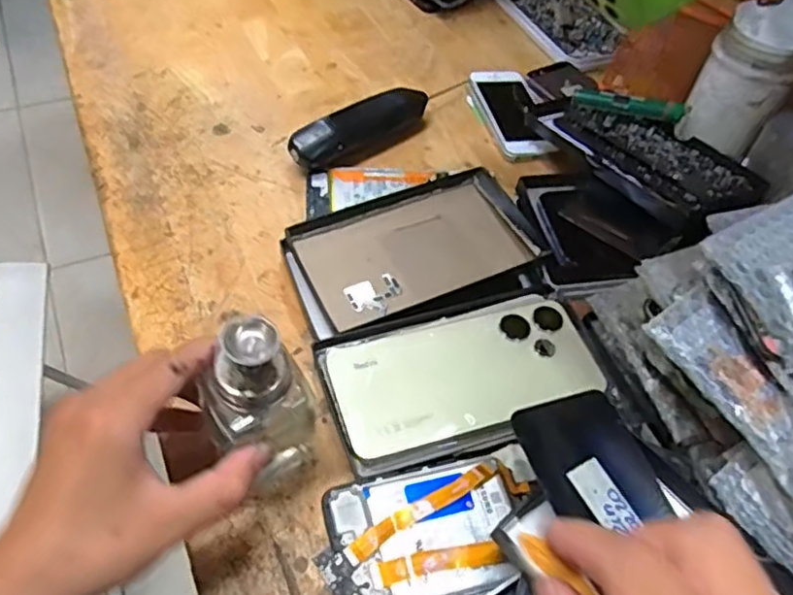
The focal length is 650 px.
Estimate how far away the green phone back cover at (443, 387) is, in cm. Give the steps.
Opposite edges: (335, 413), (588, 347)
True size parallel to the image plane ~ 16.7 cm
Size in the image = sqrt((588 - 335)**2 + (413 - 347)**2) = 261 px
Distance = focal length * true size / size in the image = 650 * 16.7 / 261 = 41.6 cm
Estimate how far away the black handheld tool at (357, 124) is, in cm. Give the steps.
Opposite edges: (293, 160), (429, 99)
True size parallel to the image plane ~ 13.4 cm
Size in the image = sqrt((429 - 293)**2 + (160 - 99)**2) = 149 px
Distance = focal length * true size / size in the image = 650 * 13.4 / 149 = 58.5 cm
